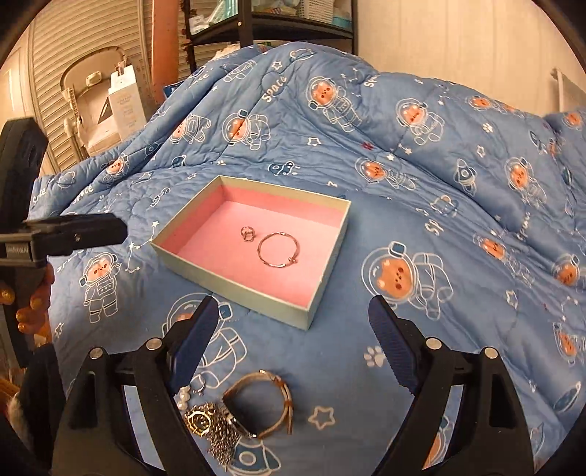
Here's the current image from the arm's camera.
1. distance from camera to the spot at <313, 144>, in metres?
0.430 metres.
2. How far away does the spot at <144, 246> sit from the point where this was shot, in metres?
0.284 metres.
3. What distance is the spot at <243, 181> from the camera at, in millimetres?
308 millimetres.
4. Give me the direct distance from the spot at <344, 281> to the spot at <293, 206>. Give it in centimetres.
12.4 centimetres.
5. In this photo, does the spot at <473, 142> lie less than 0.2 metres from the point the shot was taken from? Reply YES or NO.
NO.
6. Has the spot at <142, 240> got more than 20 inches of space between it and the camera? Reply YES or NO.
NO.
